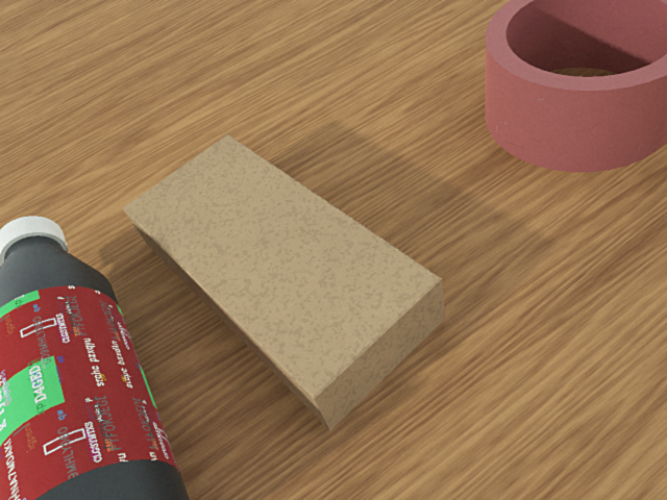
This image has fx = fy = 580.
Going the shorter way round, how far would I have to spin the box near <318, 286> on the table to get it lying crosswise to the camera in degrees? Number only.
48
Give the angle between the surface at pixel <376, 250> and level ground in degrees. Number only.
0
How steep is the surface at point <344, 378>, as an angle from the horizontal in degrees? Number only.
89
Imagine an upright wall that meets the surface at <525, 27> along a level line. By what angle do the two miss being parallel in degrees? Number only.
0
